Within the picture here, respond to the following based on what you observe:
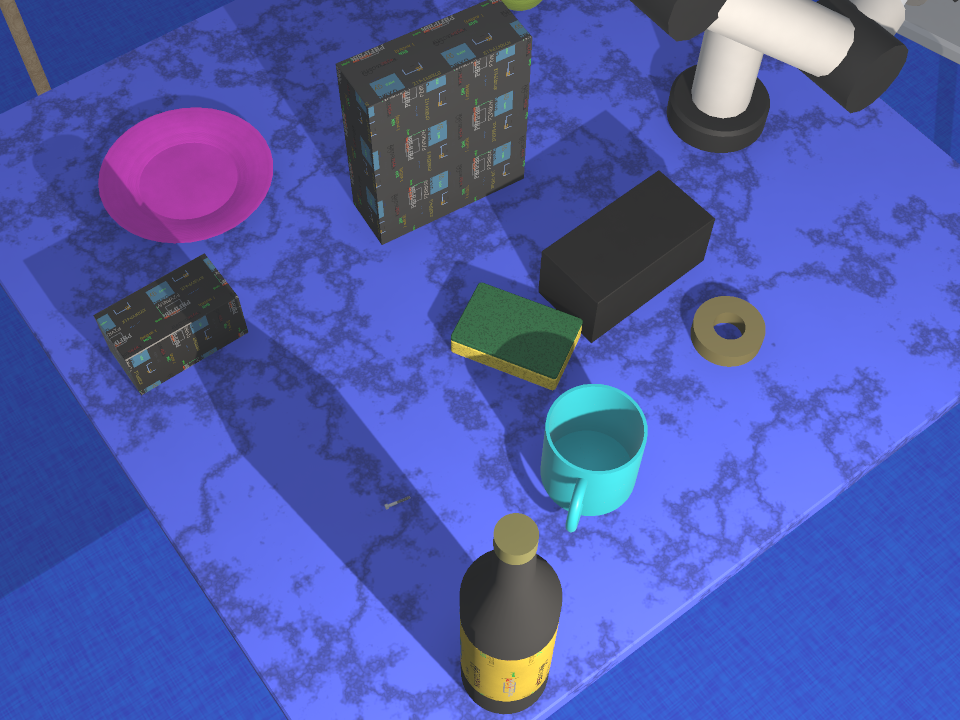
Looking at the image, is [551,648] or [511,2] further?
[511,2]

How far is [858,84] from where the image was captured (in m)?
1.24

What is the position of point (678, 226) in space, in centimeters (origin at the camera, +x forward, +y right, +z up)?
(122.8, 19.6, 13.2)

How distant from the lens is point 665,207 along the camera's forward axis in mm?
1240

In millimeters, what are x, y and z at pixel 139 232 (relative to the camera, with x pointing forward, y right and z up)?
(1289, -354, 132)

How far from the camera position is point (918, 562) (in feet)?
6.41

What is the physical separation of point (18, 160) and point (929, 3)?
1.39m

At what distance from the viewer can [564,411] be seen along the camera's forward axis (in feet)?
3.73

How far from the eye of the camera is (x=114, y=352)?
3.943 ft

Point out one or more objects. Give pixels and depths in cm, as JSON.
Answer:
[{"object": "mug", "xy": [593, 444], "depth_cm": 118.1}]

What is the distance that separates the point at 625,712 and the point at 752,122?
3.015 feet

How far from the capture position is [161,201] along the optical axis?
1325 mm

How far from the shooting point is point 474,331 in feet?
3.99

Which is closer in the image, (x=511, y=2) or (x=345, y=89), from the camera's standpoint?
(x=345, y=89)

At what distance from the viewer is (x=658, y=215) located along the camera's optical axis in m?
1.24

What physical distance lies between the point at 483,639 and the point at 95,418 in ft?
1.63

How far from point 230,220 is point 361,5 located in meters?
0.35

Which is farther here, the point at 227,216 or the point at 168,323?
the point at 227,216
